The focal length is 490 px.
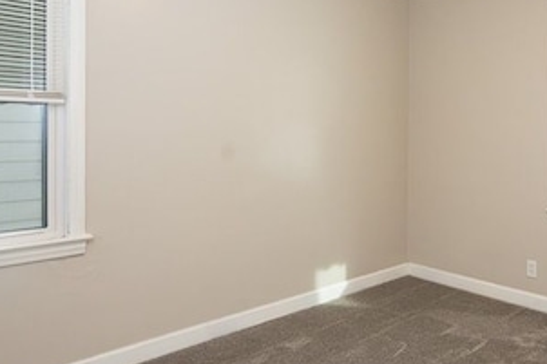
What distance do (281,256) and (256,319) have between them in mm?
446

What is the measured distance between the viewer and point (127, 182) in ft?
9.81

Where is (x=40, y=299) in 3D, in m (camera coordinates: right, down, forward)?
(-1.10, 0.56, 2.82)

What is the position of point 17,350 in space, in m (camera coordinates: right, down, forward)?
(-1.17, 0.79, 2.77)

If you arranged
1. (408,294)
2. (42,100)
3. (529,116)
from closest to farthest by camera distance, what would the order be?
(42,100)
(529,116)
(408,294)

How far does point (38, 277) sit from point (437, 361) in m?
2.15

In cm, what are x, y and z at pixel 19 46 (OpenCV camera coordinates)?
(-122, -70, 270)

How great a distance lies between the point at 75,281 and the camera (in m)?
2.90

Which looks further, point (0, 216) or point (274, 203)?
point (274, 203)

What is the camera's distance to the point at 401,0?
4.10 m

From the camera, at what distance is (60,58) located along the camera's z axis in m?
2.78

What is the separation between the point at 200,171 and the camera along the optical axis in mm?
3215

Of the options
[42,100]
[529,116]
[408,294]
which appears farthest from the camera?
[408,294]

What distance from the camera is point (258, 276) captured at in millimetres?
3526

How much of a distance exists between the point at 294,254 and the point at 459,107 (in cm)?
177

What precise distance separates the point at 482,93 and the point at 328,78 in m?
1.24

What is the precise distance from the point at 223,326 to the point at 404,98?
237 cm

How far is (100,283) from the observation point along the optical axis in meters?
2.97

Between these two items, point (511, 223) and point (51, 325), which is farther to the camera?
point (511, 223)

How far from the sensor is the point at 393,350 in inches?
117

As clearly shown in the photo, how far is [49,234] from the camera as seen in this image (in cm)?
285

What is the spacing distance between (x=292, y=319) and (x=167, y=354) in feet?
2.72

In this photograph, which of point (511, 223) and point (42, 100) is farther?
point (511, 223)
